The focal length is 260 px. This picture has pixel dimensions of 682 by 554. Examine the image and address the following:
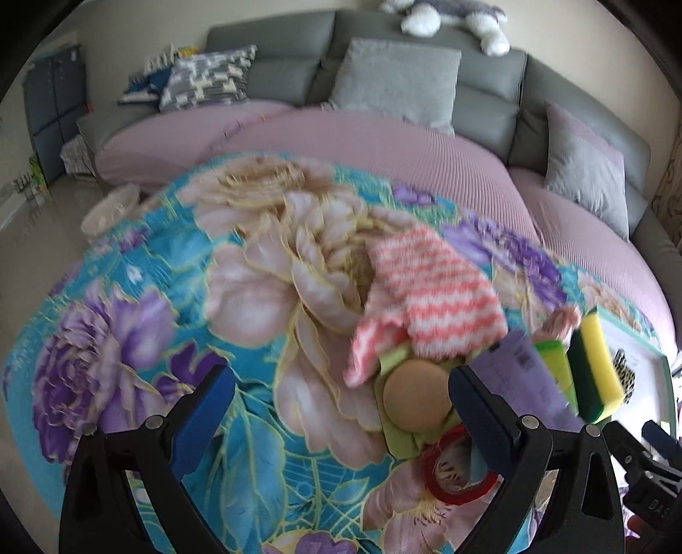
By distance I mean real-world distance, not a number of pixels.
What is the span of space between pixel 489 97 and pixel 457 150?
0.429 metres

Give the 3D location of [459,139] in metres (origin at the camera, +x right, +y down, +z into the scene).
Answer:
(0.360, -0.465, 0.629)

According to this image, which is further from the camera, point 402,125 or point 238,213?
point 402,125

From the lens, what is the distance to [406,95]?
59.3 cm

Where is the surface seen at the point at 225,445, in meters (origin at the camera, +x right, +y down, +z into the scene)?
(-0.075, 0.100, 0.139)

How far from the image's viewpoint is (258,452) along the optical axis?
14.1cm

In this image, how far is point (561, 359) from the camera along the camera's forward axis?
137 mm

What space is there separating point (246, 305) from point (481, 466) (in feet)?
0.708

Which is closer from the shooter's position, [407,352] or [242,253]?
[407,352]

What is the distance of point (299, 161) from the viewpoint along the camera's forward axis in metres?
0.384

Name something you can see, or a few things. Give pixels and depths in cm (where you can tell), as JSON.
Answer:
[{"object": "red ring", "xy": [458, 469]}, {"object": "pink striped cloth", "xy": [431, 290], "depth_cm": 18.5}, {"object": "round tan puff", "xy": [416, 401], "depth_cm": 15.7}]

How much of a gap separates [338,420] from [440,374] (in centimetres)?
7.5

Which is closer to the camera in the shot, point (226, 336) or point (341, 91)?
point (226, 336)

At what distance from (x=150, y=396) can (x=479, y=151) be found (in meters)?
0.882

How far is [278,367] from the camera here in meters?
0.181

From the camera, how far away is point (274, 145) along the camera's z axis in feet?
1.469

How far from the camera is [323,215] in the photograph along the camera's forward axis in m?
0.288

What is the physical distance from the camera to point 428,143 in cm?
51.7
